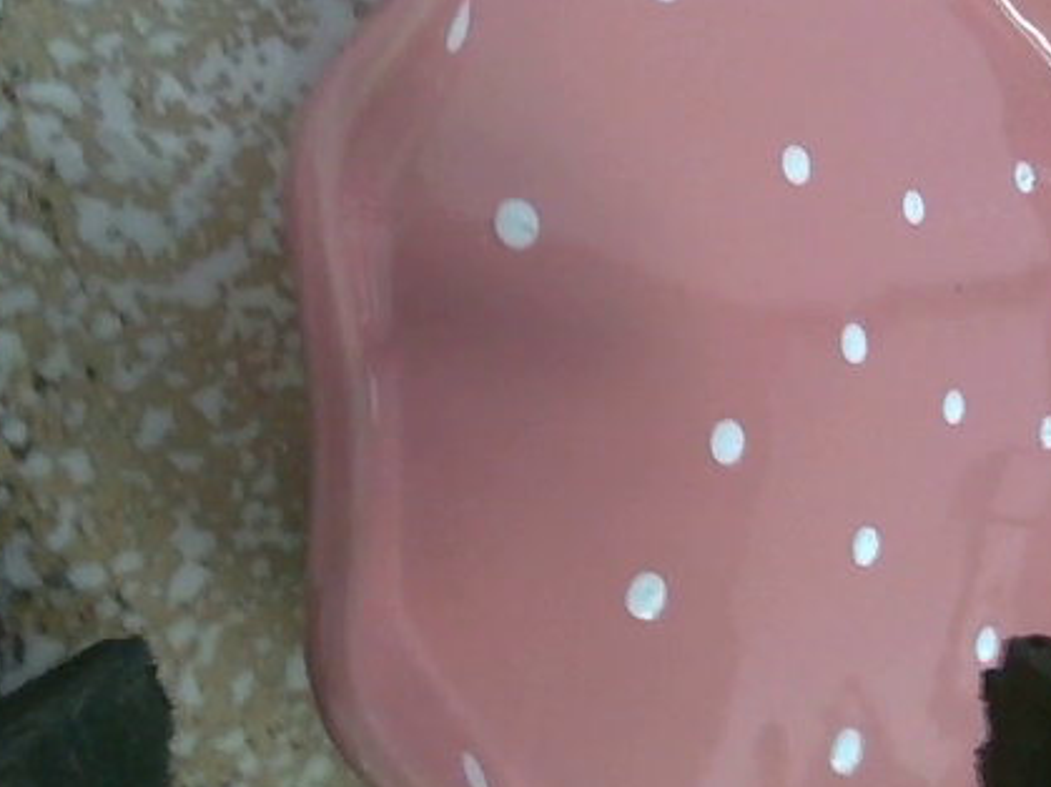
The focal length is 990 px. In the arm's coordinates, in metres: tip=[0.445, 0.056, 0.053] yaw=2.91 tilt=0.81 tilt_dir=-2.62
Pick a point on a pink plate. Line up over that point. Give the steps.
Pink plate: at (746, 224)
Going straight down, the gripper lands at: (450, 656)
Gap right in the image ≈ 0.049 m
Gap up in the image ≈ 0.056 m
Image right, in the arm's axes = (cos(yaw), sin(yaw)) = (cos(2.91), sin(2.91)) = (-0.973, 0.230)
Image up, in the arm's axes = (-sin(yaw), cos(yaw)) = (-0.230, -0.973)
Move = gap right * image right + gap up * image up = 0.049 * (-0.973, 0.230) + 0.056 * (-0.230, -0.973) = (-0.061, -0.043) m
Goal = tip + move = (0.445, 0.056) + (-0.061, -0.043) = (0.384, 0.013) m
Length of the move = sqrt((-0.061)^2 + (-0.043)^2) = 0.075 m
Lined up to begin with (within 0.02 m)? 0.075 >= 0.02, so no
